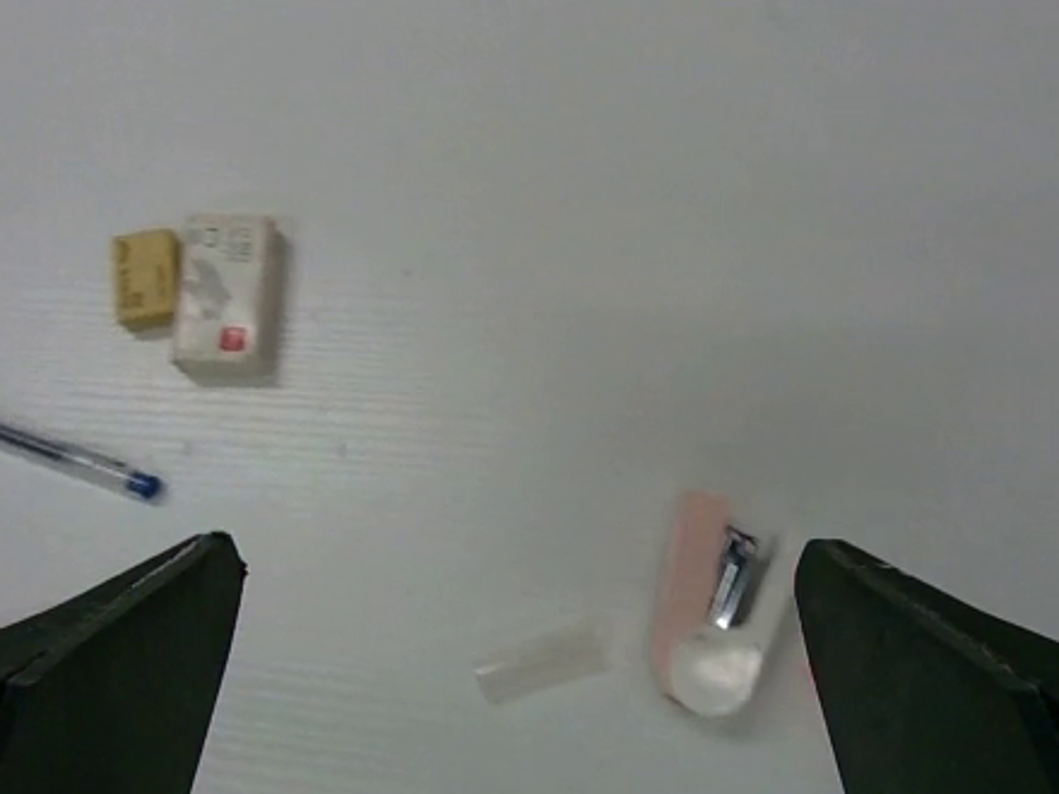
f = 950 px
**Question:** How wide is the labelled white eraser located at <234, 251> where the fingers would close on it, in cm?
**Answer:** 3.2 cm

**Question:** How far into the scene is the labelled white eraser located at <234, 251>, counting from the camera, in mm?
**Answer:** 323 mm

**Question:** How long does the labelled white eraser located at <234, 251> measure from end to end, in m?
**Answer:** 0.057 m

